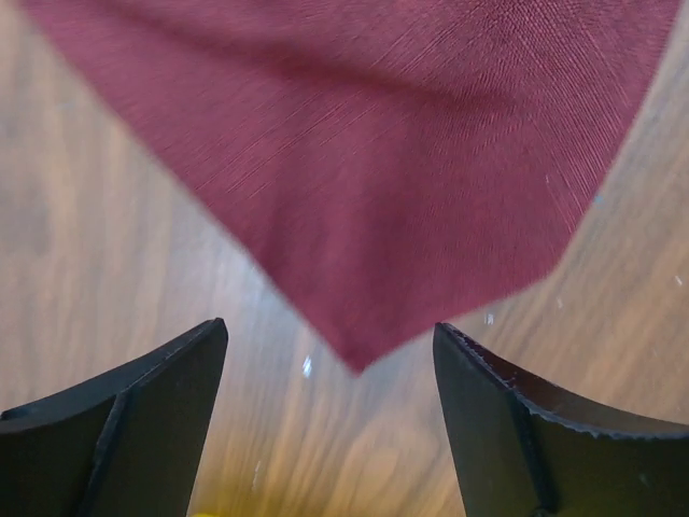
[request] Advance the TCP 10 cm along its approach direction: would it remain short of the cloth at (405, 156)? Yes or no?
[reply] No
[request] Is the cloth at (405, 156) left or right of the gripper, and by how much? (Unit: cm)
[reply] 2.9 cm right
